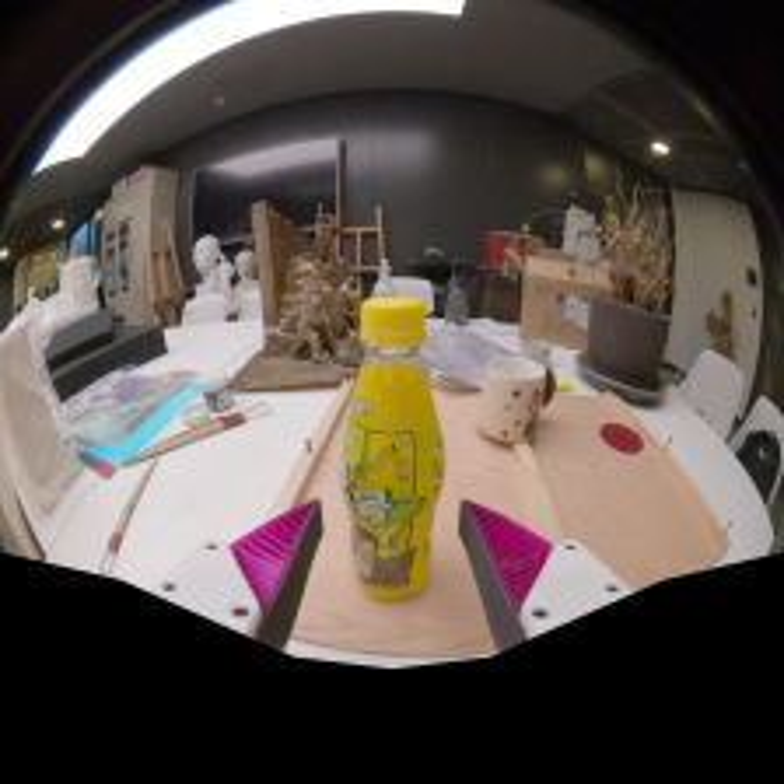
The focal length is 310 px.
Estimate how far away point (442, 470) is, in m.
0.166
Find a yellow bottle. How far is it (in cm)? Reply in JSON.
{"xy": [393, 446], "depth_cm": 14.4}
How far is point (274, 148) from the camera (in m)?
1.885
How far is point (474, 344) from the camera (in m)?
0.787
